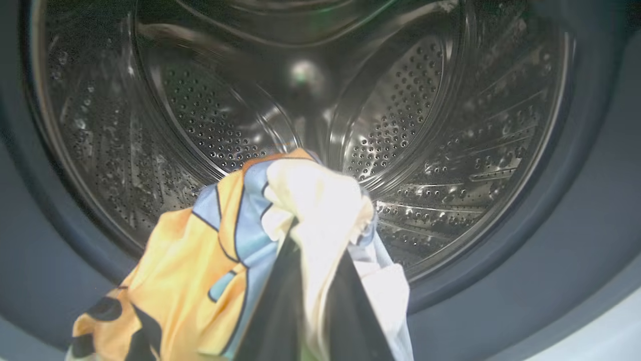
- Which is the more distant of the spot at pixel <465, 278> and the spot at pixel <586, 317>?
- The spot at pixel <465, 278>.
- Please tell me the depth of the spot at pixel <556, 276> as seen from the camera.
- 13.1 cm.
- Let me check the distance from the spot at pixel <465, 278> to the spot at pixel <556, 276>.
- 6.2 cm.
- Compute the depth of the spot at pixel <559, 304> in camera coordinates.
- 12.5 cm.
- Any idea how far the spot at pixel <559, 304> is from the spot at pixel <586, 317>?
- 1.2 cm.
